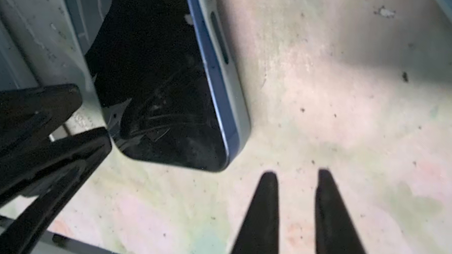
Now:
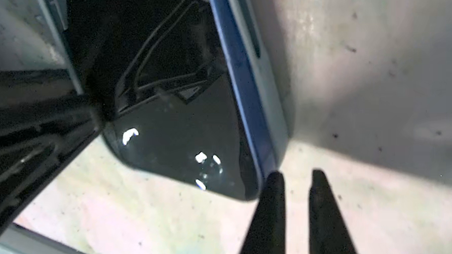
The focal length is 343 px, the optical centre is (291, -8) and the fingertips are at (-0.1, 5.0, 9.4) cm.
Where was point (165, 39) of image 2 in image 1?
[164, 54]
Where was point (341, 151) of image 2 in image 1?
[308, 122]
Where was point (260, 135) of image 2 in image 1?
[227, 119]
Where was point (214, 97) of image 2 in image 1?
[197, 92]
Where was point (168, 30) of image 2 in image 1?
[165, 48]
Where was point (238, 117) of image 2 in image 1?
[212, 107]
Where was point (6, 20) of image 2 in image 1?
[57, 50]
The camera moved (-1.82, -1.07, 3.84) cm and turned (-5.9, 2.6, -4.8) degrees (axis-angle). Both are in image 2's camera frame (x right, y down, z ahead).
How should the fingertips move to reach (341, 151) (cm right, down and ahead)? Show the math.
Match in image 1: (308, 122)
Lens distortion: small
With the camera's turn undone = (308, 122) rotated by (5.9, -2.6, 4.8) degrees = (283, 83)
Shift in y = 83 - 151 = -68 px
Pixels from centre = 83 - (-8) = 91 px
Depth = (focal length * move down - pixels from centre * move ahead) / shift = (343 * (-1.07) - 91 * 3.84) / (-68) = (-367.01 - 349.44) / (-68) = -716.45 / (-68) = 10.5 cm
Right of the camera ~ 1.5 cm
Down from the camera ~ 4.5 cm
From the fingertips = (right, down, depth) - fingertips = (1.5, 4.5, 10.5) - (-0.1, 5.0, 9.4) = (1.6, -0.5, 1.1) cm
Would the fingertips close on that exact spot? maybe
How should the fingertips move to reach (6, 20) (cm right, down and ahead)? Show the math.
Match in image 1: (57, 50)
Lens distortion: small
With the camera's turn undone = (57, 50) rotated by (5.9, -2.6, 4.8) degrees = (33, -5)
Shift in x = 33 - 6 = 27 px
Pixels from centre = 33 - 291 = -258 px
Depth = (focal length * move right - pixels from centre * move ahead) / shift = (343 * (-1.82) - (-258) * 3.84) / 27 = (-624.26 - (-990.72)) / 27 = 366.46 / 27 = 13.6 cm
Right of the camera = (x - centre x) * depth / focal length = (6 - 291) * 13.6 / 343 = -11.3 cm
Down from the camera = (y - centre y) * depth / focal length = (20 - (-8)) * 13.6 / 343 = 1.1 cm
From the fingertips = (right, down, depth) - fingertips = (-11.3, 1.1, 13.6) - (-0.1, 5.0, 9.4) = (-11.2, -3.9, 4.2) cm
Would the fingertips close on that exact spot? no
